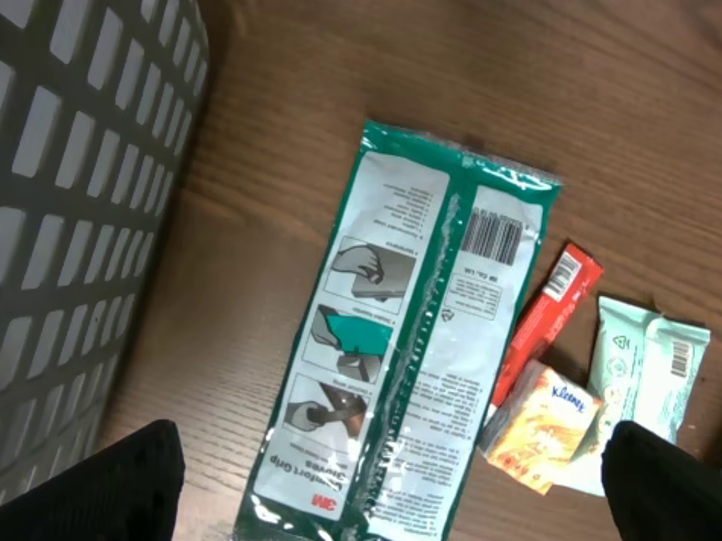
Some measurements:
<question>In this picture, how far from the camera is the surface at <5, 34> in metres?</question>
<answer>0.126 m</answer>
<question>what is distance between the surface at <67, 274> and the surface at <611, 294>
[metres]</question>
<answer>0.329 m</answer>
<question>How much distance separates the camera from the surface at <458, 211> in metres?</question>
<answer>0.324 m</answer>
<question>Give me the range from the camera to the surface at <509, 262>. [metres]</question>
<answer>0.322 m</answer>
